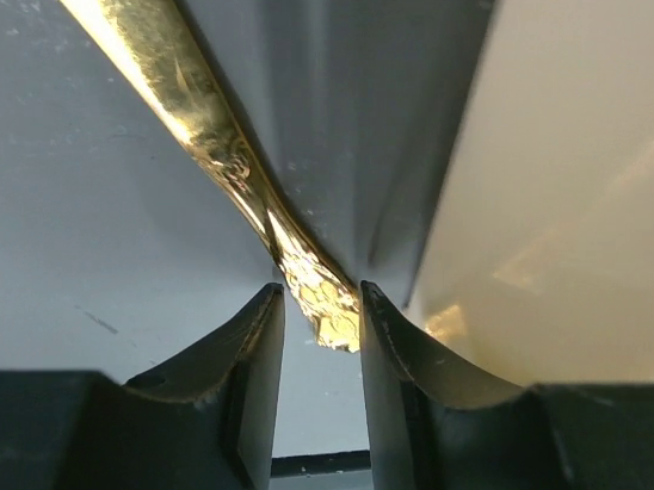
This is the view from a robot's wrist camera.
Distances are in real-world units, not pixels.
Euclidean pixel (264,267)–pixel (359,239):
0.03 meters
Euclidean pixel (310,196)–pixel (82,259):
0.07 meters
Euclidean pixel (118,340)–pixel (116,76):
0.11 meters
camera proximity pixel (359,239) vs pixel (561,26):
pixel (561,26)
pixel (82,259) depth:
0.14 meters
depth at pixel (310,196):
0.13 meters
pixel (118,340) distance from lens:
0.17 meters
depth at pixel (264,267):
0.15 meters
